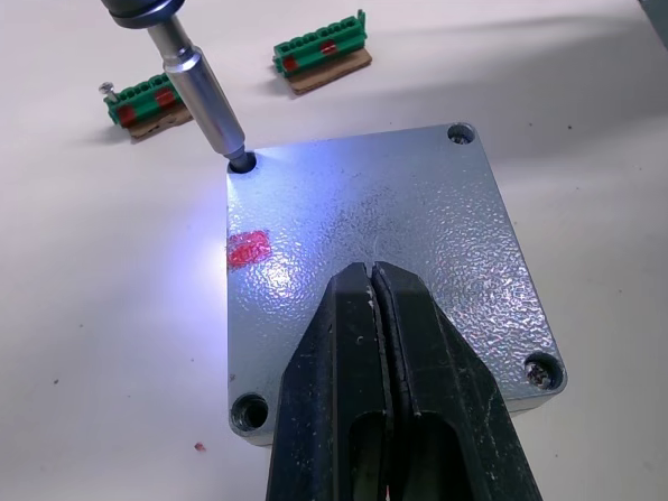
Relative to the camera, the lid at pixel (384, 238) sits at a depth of 0.112 meters.
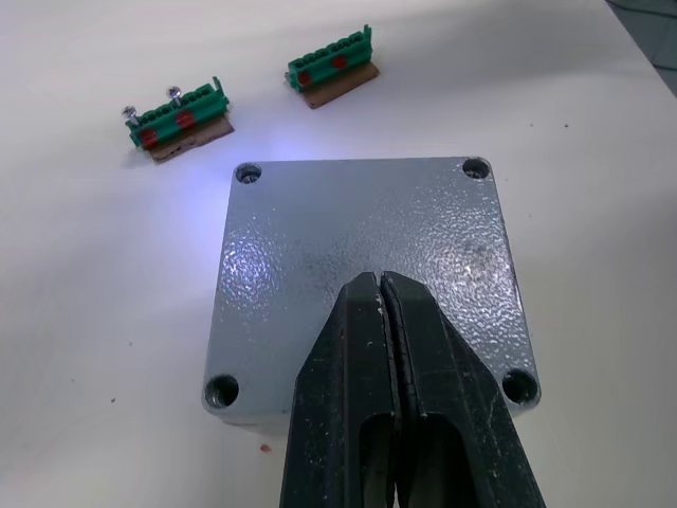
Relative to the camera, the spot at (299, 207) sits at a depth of 0.113 meters.
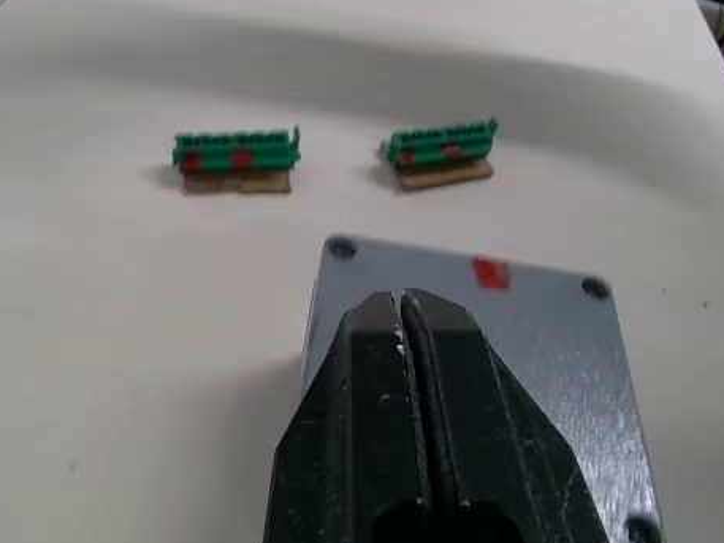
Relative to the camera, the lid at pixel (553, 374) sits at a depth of 0.137 meters.
